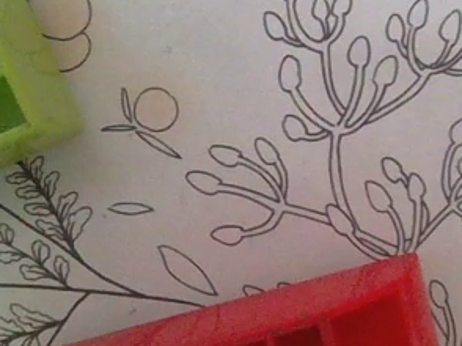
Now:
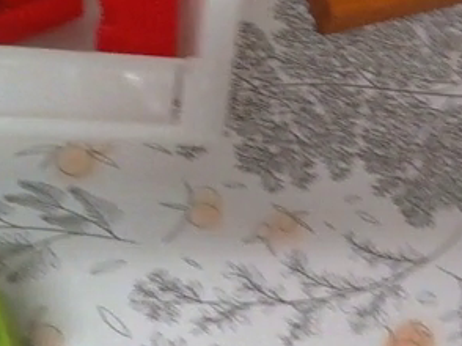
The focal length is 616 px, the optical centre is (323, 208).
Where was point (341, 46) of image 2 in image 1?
out of view
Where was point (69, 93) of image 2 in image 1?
out of view
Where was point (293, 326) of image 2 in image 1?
out of view
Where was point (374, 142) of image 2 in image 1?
out of view
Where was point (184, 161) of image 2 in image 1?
out of view
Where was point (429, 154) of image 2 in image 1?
out of view
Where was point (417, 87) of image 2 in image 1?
out of view
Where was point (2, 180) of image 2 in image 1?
out of view
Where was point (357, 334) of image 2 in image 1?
out of view
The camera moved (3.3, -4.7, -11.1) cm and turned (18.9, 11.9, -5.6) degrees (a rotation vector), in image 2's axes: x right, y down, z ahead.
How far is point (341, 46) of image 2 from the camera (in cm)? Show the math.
Match in image 1: out of view, so can't triangulate
Depth by eye ≈ 25.2 cm
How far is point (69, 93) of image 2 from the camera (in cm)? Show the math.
Match in image 1: out of view, so can't triangulate
Depth by eye ≈ 17.8 cm
